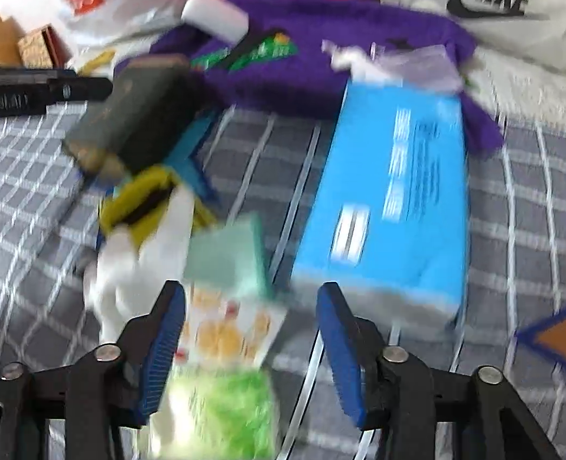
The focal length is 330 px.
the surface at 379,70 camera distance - 26.8 centimeters
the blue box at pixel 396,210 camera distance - 16.5 centimeters
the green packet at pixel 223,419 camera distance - 15.8 centimeters
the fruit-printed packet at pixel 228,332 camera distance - 17.4 centimeters
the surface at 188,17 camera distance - 32.6 centimeters
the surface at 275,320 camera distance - 17.5 centimeters
